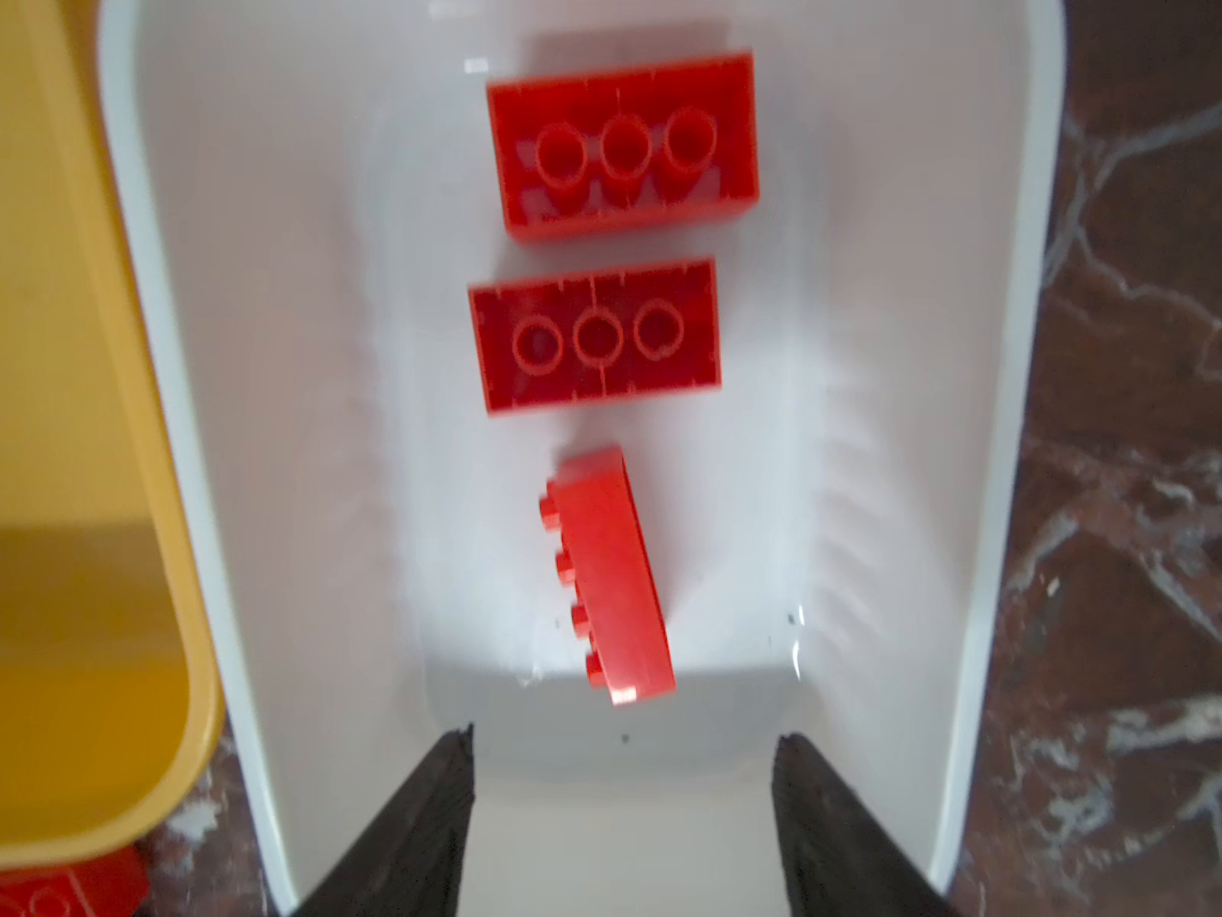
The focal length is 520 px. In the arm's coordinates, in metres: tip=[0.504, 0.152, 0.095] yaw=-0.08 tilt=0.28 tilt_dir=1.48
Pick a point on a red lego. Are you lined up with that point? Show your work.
Red lego: pixel (622, 147)
Spot straight below the gripper: (610, 623)
Offset right in the picture ≈ 0.004 m
Offset up in the picture ≈ 0.115 m
Picture right, in the arm's axes = (cos(yaw), sin(yaw)) = (cos(-0.08), sin(-0.08)) = (0.997, -0.080)
Picture up, in the arm's axes = (-sin(yaw), cos(yaw)) = (0.080, 0.997)
Move = offset right * picture right + offset up * picture up = 0.004 * (0.997, -0.080) + 0.115 * (0.080, 0.997) = (0.013, 0.114) m
Goal = tip + move = (0.504, 0.152) + (0.013, 0.114) = (0.517, 0.266) m
Length of the move = sqrt(0.013^2 + 0.114^2) = 0.115 m
Lined up (within 0.02 m)? 0.115 >= 0.02, so no
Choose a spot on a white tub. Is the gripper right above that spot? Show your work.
White tub: pixel (302, 147)
Spot straight below the gripper: (610, 623)
Offset right in the picture ≈ -0.072 m
Offset up in the picture ≈ 0.114 m
Picture right, in the arm's axes = (cos(yaw), sin(yaw)) = (cos(-0.08), sin(-0.08)) = (0.997, -0.080)
Picture up, in the arm's axes = (-sin(yaw), cos(yaw)) = (0.080, 0.997)
Move = offset right * picture right + offset up * picture up = -0.072 * (0.997, -0.080) + 0.114 * (0.080, 0.997) = (-0.063, 0.119) m
Goal = tip + move = (0.504, 0.152) + (-0.063, 0.119) = (0.441, 0.271) m
Length of the move = sqrt((-0.063)^2 + 0.119^2) = 0.135 m
Lined up (within 0.02 m)? 0.135 >= 0.02, so no
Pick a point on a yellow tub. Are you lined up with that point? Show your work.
Yellow tub: pixel (63, 708)
Spot straight below the gripper: (610, 623)
Offset right in the picture ≈ -0.163 m
Offset up in the picture ≈ -0.029 m
Picture right, in the arm's axes = (cos(yaw), sin(yaw)) = (cos(-0.08), sin(-0.08)) = (0.997, -0.080)
Picture up, in the arm's axes = (-sin(yaw), cos(yaw)) = (0.080, 0.997)
Move = offset right * picture right + offset up * picture up = -0.163 * (0.997, -0.080) + (-0.029) * (0.080, 0.997) = (-0.165, -0.016) m
Goal = tip + move = (0.504, 0.152) + (-0.165, -0.016) = (0.339, 0.136) m
Length of the move = sqrt((-0.165)^2 + (-0.016)^2) = 0.166 m
Lined up (within 0.02 m)? 0.166 >= 0.02, so no
